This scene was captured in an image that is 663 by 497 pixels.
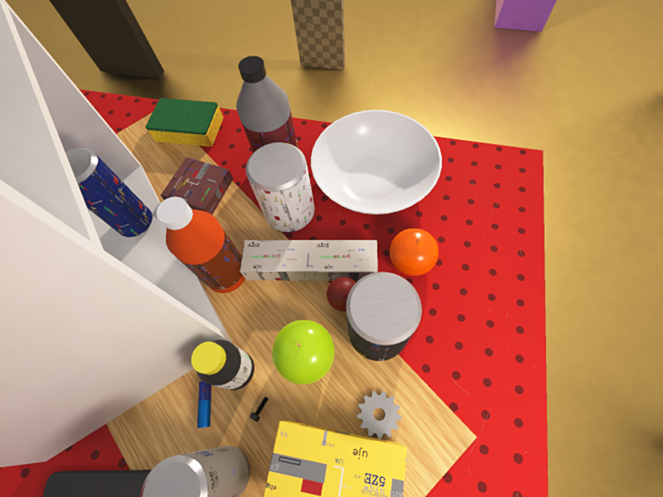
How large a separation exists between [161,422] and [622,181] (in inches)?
70.38

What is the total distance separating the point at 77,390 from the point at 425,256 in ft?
1.247

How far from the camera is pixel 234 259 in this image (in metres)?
0.447

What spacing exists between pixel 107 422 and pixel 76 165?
0.979 ft

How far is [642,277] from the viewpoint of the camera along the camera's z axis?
128.8 cm

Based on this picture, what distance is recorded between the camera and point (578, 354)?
1191 mm

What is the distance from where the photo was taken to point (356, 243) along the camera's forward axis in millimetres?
470

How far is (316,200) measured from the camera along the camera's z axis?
0.545 meters

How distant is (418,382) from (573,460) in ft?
3.280

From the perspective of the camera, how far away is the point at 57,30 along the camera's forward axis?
2.132m

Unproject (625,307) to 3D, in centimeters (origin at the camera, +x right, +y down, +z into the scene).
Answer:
(101.1, 20.4, 124.7)

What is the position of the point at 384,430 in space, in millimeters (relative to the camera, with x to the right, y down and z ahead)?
(58, 200, 397)

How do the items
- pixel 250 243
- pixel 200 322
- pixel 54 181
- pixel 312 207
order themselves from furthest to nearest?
1. pixel 312 207
2. pixel 250 243
3. pixel 200 322
4. pixel 54 181

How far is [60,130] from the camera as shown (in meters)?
0.470

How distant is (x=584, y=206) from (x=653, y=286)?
0.360 m

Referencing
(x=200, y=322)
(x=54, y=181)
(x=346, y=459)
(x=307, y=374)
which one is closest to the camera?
(x=54, y=181)

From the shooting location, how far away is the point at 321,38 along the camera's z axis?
67.33 inches

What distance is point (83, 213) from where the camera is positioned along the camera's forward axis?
236 mm

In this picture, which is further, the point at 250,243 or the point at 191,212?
the point at 250,243

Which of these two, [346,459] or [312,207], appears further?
[312,207]

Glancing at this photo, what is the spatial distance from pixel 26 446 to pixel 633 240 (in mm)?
1753

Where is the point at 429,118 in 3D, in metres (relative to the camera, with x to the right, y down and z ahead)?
(0.453, -0.601, 1.669)

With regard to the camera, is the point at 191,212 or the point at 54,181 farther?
the point at 191,212
